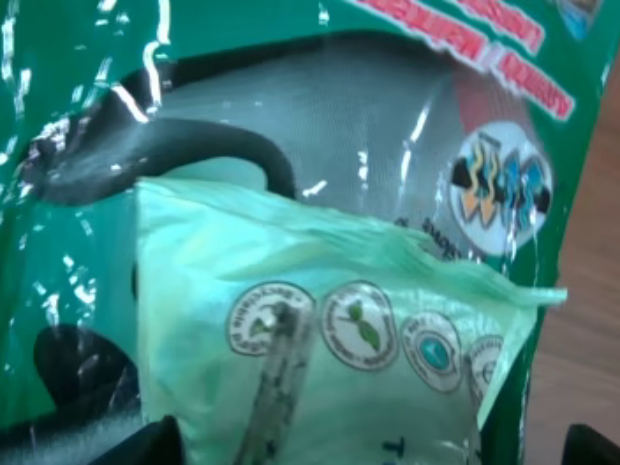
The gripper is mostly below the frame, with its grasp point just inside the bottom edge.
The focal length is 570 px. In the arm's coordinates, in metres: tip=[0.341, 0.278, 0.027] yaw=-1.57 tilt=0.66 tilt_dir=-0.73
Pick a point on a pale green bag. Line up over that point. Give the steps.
Pale green bag: at (291, 289)
Spot straight below the gripper: (368, 451)
Gap right in the image ≈ -0.010 m
Gap up in the image ≈ 0.026 m
Image right, in the arm's axes = (cos(yaw), sin(yaw)) = (cos(-1.57), sin(-1.57)) = (0.001, -1.000)
Image up, in the arm's axes = (-sin(yaw), cos(yaw)) = (1.000, 0.001)
Move = gap right · image right + gap up · image up = -0.010 · (0.001, -1.000) + 0.026 · (1.000, 0.001) = (0.026, 0.010) m
New position = tip + move = (0.341, 0.278) + (0.026, 0.010) = (0.367, 0.288) m
Length of the move = √(0.026² + 0.010²) = 0.028 m
Lined up to begin with (within 0.02 m)? 0.028 ≥ 0.02, so no
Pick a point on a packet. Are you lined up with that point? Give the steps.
Packet: at (353, 67)
Spot straight below the gripper: (368, 451)
Gap right in the image ≈ 0.007 m, ignoring height (the point only appears left of the landing spot because of the viewpoint)
Gap up in the image ≈ 0.073 m
Image right, in the arm's axes = (cos(yaw), sin(yaw)) = (cos(-1.57), sin(-1.57)) = (0.001, -1.000)
Image up, in the arm's axes = (-sin(yaw), cos(yaw)) = (1.000, 0.001)
Move = gap right · image right + gap up · image up = 0.007 · (0.001, -1.000) + 0.073 · (1.000, 0.001) = (0.073, -0.007) m
New position = tip + move = (0.341, 0.278) + (0.073, -0.007) = (0.414, 0.271) m
Length of the move = √(0.073² + (-0.007)²) = 0.073 m
Lined up (within 0.02 m)? 0.073 ≥ 0.02, so no
